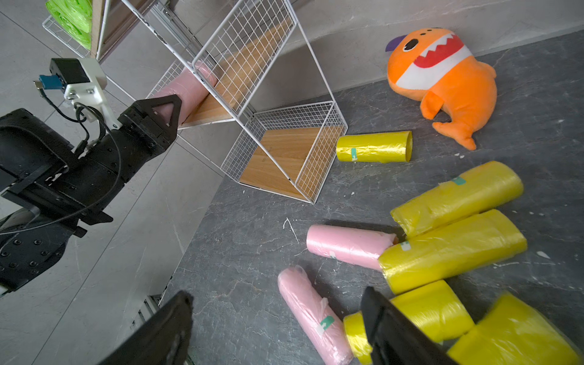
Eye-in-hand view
left or right the stray pink roll seen at (321, 323) ... Right.
tool-frame up/down offset to the stray pink roll seen at (321, 323) ... 0.201 meters down.
TCP correction for the orange plush shark seen at (436, 74) ... 0.253 meters right, 0.088 meters up.
the yellow roll seen at (489, 185) left/right from fingers ... 0.250 meters right.
TCP to the yellow roll seen at (489, 185) along tool axis ... 0.159 meters.
